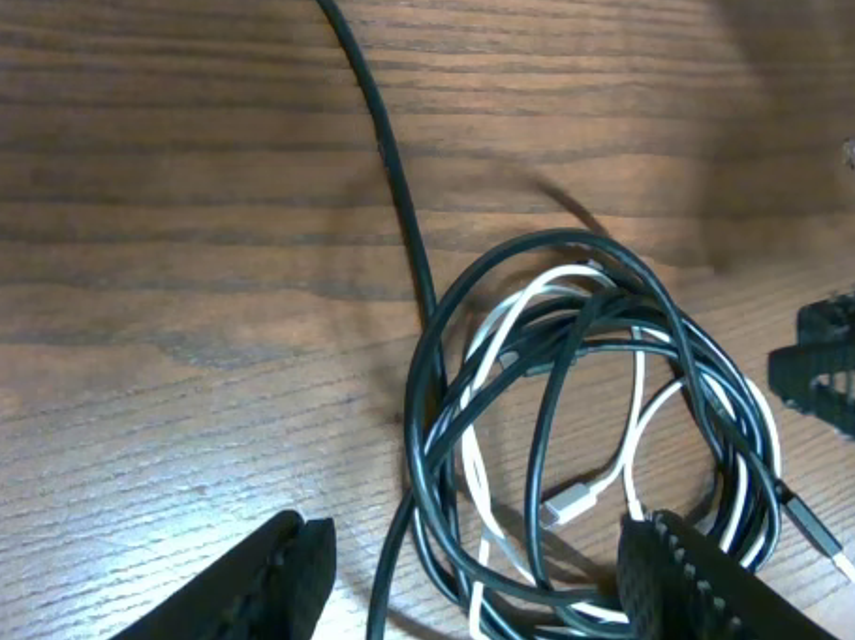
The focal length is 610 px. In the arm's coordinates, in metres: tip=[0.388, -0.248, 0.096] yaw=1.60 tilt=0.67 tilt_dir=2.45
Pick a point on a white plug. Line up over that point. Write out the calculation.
White plug: pixel (577, 500)
Where the gripper would land: (317, 450)
Offset right in the picture ≈ 0.094 m
Offset up in the picture ≈ -0.024 m
Picture right, in the arm's axes = (cos(yaw), sin(yaw)) = (cos(1.60), sin(1.60)) = (-0.029, 1.000)
Picture up, in the arm's axes = (-sin(yaw), cos(yaw)) = (-1.000, -0.029)
Move = offset right × picture right + offset up × picture up = 0.094 × (-0.029, 1.000) + (-0.024) × (-1.000, -0.029) = (0.021, 0.095) m
Target = tip + move = (0.388, -0.248) + (0.021, 0.095) = (0.409, -0.153) m
Distance to move = √(0.021² + 0.095²) = 0.097 m
Lined up to begin with (within 0.02 m)? 0.097 ≥ 0.02, so no
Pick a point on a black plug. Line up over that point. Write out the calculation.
Black plug: pixel (812, 539)
Where the gripper would land: (317, 450)
Offset right in the picture ≈ 0.235 m
Offset up in the picture ≈ -0.059 m
Picture right, in the arm's axes = (cos(yaw), sin(yaw)) = (cos(1.60), sin(1.60)) = (-0.029, 1.000)
Picture up, in the arm's axes = (-sin(yaw), cos(yaw)) = (-1.000, -0.029)
Move = offset right × picture right + offset up × picture up = 0.235 × (-0.029, 1.000) + (-0.059) × (-1.000, -0.029) = (0.052, 0.237) m
Target = tip + move = (0.388, -0.248) + (0.052, 0.237) = (0.440, -0.011) m
Distance to move = √(0.052² + 0.237²) = 0.243 m
Lined up to begin with (within 0.02 m)? 0.243 ≥ 0.02, so no
